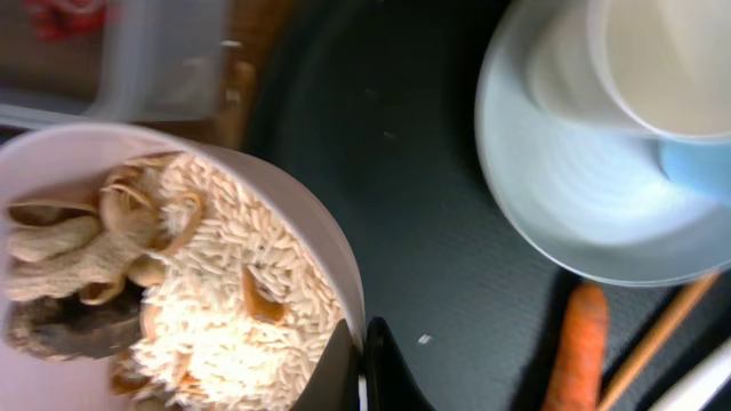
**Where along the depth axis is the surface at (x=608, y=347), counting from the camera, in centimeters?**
23 cm or so.

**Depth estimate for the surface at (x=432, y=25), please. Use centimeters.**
Close to 20 cm.

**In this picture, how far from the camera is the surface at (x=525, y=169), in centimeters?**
It's 21 cm away.

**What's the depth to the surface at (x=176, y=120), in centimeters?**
It's 22 cm away.

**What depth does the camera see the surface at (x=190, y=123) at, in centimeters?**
Close to 22 cm.

